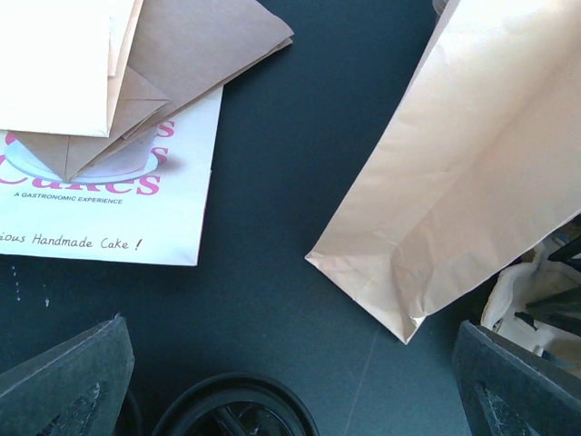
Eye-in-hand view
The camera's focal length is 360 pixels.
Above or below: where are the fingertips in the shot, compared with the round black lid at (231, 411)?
In the shot, the fingertips are above the round black lid at (231, 411).
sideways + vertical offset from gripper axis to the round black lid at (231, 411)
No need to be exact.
Shift 0.03 meters to the left and 0.09 meters down.
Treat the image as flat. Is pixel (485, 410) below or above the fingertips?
Pixel (485, 410) appears below the fingertips in the image.
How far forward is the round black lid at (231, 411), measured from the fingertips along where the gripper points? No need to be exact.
0.04 meters along the approach axis.
